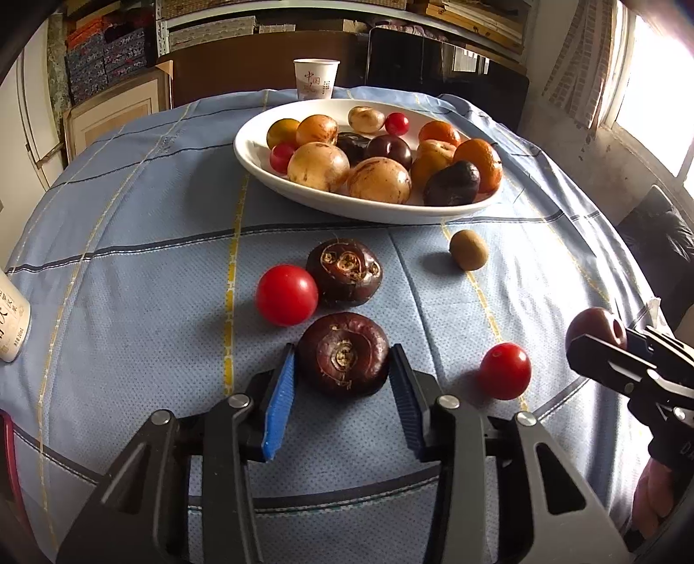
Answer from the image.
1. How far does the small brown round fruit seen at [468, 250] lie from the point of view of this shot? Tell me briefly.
That's 0.160 metres.
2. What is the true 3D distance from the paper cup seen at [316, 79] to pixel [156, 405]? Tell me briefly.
It's about 0.434 metres.
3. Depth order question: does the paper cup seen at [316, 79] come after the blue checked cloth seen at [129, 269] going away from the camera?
yep
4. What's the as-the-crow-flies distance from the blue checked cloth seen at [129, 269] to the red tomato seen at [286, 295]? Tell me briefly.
0.133 metres
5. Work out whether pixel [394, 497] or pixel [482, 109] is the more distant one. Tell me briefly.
It's pixel [482, 109].
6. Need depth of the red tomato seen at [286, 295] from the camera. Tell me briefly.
0.118 metres from the camera.
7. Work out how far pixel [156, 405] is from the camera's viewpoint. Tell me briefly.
Roughly 0.102 metres from the viewpoint.
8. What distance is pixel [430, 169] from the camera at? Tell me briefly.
Somewhere near 0.187 metres.
